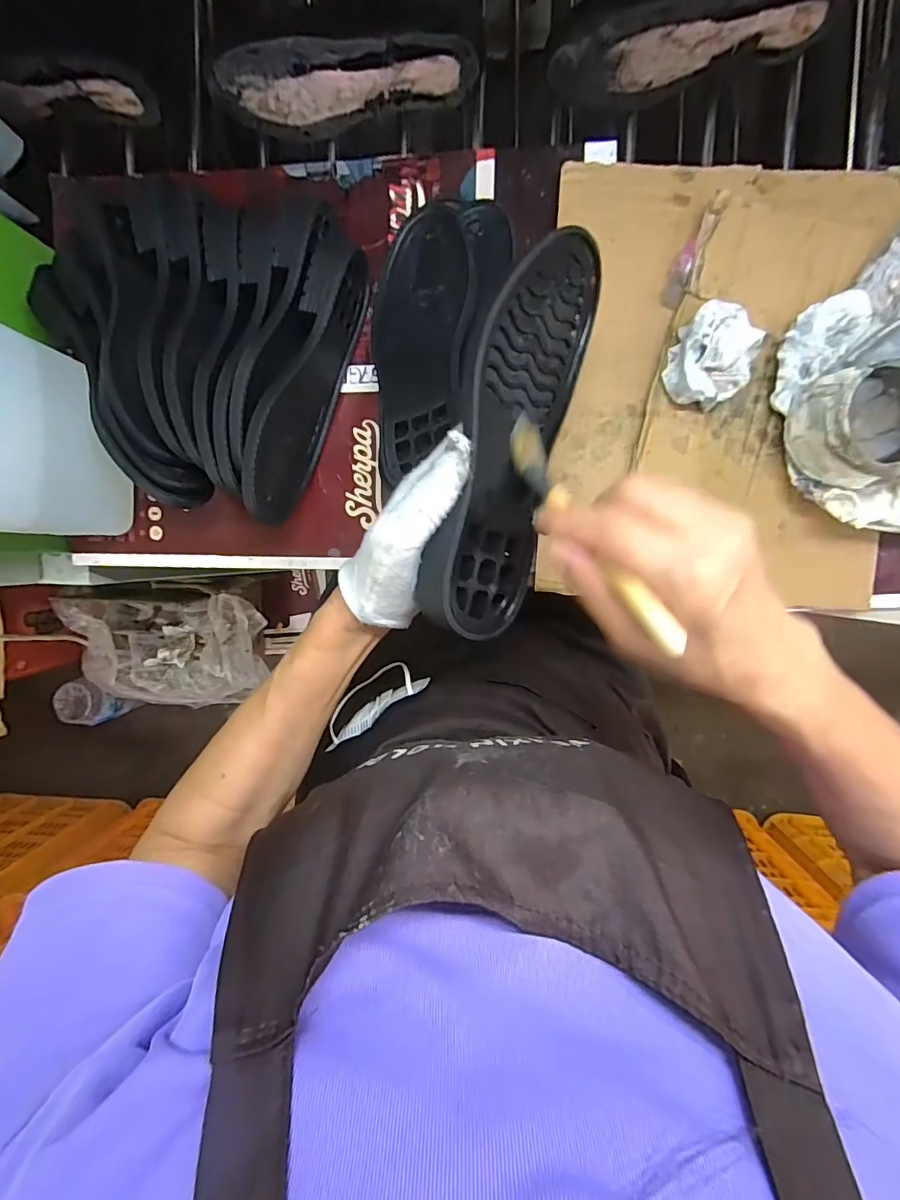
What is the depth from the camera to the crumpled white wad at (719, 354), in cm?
35.2
